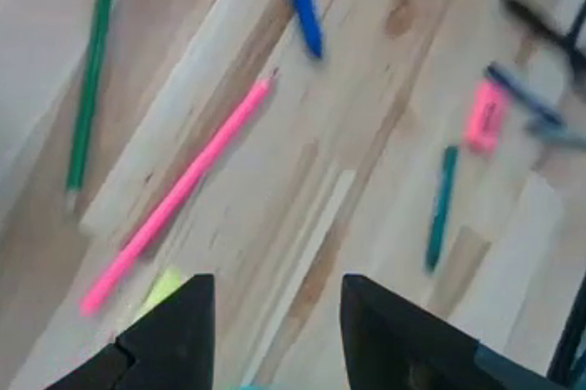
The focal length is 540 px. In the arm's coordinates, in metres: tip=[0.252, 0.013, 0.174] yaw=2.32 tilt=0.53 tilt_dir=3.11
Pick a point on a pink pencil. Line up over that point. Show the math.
Pink pencil: at (181, 190)
Where the gripper would land: (119, 252)
Gap right in the image ~ 0.033 m
Gap up in the image ~ 0.034 m
Image right, in the arm's axes = (cos(yaw), sin(yaw)) = (cos(2.32), sin(2.32)) = (-0.681, 0.732)
Image up, in the arm's axes = (-sin(yaw), cos(yaw)) = (-0.732, -0.681)
Move = gap right * image right + gap up * image up = 0.033 * (-0.681, 0.732) + 0.034 * (-0.732, -0.681) = (-0.047, 0.001) m
Target = tip + move = (0.252, 0.013) + (-0.047, 0.001) = (0.205, 0.014) m
Length of the move = sqrt((-0.047)**2 + 0.001**2) = 0.047 m
Already lined up (within 0.02 m)? 0.047 >= 0.02, so no
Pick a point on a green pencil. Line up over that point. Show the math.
Green pencil: at (92, 45)
Where the gripper would land: (119, 252)
Gap right in the image ~ -0.015 m
Gap up in the image ~ 0.109 m
Image right, in the arm's axes = (cos(yaw), sin(yaw)) = (cos(2.32), sin(2.32)) = (-0.681, 0.732)
Image up, in the arm's axes = (-sin(yaw), cos(yaw)) = (-0.732, -0.681)
Move = gap right * image right + gap up * image up = -0.015 * (-0.681, 0.732) + 0.109 * (-0.732, -0.681) = (-0.070, -0.085) m
Target = tip + move = (0.252, 0.013) + (-0.070, -0.085) = (0.182, -0.072) m
Length of the move = sqrt((-0.070)**2 + (-0.085)**2) = 0.110 m
Already lined up (within 0.02 m)? 0.110 >= 0.02, so no
